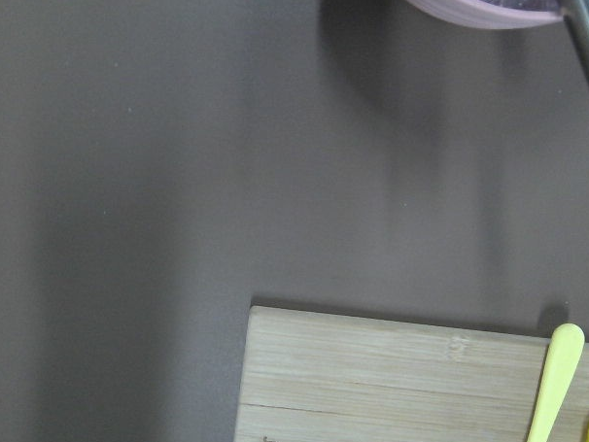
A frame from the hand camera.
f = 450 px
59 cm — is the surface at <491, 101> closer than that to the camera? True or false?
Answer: True.
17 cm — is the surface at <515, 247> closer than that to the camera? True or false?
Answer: False.
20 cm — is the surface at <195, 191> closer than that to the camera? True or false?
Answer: False.
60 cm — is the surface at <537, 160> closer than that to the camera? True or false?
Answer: True.
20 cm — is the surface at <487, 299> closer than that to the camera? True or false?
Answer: False.
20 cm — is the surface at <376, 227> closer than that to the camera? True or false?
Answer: False.
